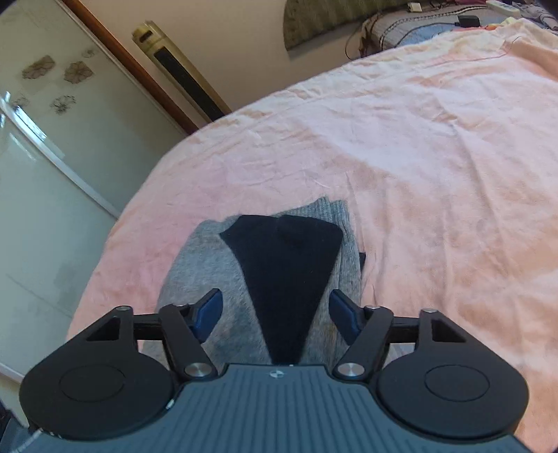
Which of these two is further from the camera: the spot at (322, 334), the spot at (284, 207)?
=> the spot at (284, 207)
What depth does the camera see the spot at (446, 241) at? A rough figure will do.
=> 159 mm
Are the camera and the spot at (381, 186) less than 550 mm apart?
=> yep
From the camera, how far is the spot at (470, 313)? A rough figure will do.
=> 121 mm
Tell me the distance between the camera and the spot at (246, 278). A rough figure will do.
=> 220 mm
